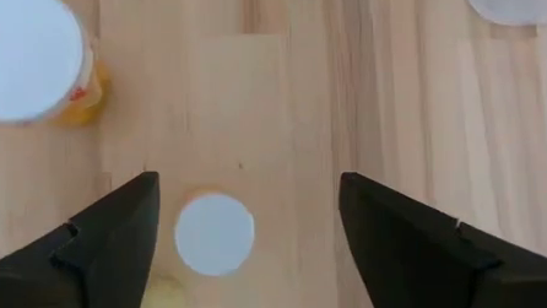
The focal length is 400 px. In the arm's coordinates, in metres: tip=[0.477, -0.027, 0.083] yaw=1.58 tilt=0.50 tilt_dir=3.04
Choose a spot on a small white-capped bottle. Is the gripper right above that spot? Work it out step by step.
Small white-capped bottle: at (216, 234)
Spot straight below the gripper: (228, 181)
Offset right in the picture ≈ -0.009 m
Offset up in the picture ≈ -0.017 m
Picture right, in the arm's axes = (cos(yaw), sin(yaw)) = (cos(1.58), sin(1.58)) = (-0.009, 1.000)
Picture up, in the arm's axes = (-sin(yaw), cos(yaw)) = (-1.000, -0.009)
Move = offset right · picture right + offset up · picture up = -0.009 · (-0.009, 1.000) + (-0.017) · (-1.000, -0.009) = (0.017, -0.009) m
Target = tip + move = (0.477, -0.027) + (0.017, -0.009) = (0.494, -0.036) m
Length of the move = √(0.017² + (-0.009)²) = 0.019 m
Lined up (within 0.02 m)? 0.019 < 0.02, so yes
